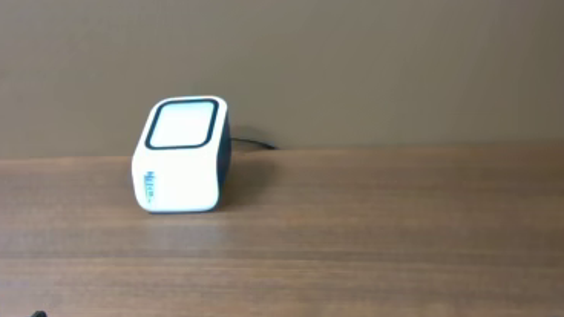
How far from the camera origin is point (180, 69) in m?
0.614

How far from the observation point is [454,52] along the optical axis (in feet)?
1.844

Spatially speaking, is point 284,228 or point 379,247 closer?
point 379,247

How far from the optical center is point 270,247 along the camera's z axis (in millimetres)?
448

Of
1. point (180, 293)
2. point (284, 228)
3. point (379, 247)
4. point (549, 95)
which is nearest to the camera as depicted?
point (180, 293)

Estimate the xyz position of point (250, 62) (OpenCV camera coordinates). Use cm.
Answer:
(-3.7, -11.6, 59.9)

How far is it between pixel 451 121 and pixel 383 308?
0.311 m

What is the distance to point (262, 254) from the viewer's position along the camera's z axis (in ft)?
1.440

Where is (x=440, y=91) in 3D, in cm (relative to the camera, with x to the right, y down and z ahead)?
(18.8, -8.0, 58.3)

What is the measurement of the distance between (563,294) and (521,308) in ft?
0.122

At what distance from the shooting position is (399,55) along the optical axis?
0.572m

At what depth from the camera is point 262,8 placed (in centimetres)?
56.9

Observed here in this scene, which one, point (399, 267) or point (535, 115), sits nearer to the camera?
point (399, 267)

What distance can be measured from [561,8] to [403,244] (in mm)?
321

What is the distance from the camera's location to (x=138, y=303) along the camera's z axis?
15.52 inches

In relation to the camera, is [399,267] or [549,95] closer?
[399,267]

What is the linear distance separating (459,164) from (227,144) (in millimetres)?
261

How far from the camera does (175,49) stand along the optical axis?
0.604 meters

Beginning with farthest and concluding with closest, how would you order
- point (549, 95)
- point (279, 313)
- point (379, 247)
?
point (549, 95), point (379, 247), point (279, 313)

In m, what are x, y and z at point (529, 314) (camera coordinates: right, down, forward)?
(0.174, 0.110, 0.343)

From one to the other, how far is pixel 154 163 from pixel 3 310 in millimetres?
182

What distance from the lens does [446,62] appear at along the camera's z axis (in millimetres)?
568

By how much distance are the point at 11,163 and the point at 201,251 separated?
1.271ft
